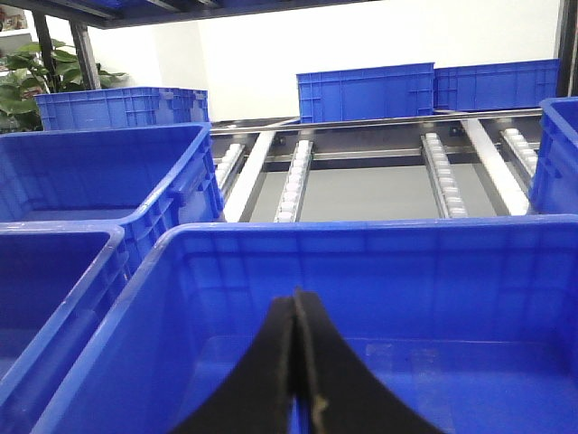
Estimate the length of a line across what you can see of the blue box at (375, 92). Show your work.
Real size ≈ 39.9 cm
Edge pixels: (300, 99), (432, 88)
Apparent size = √((432 − 300)² + (99 − 88)²) = 132 px
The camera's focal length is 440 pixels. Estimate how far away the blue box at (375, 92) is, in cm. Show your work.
Depth = focal length × real size ÷ apparent size = 440 × 39.9 ÷ 132 = 133.0 cm
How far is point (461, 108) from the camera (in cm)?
160.9
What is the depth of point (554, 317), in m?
0.46
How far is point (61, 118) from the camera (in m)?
1.52
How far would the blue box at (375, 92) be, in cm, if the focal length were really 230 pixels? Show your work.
Depth = focal length × real size ÷ apparent size = 230 × 39.9 ÷ 132 = 69.5 cm
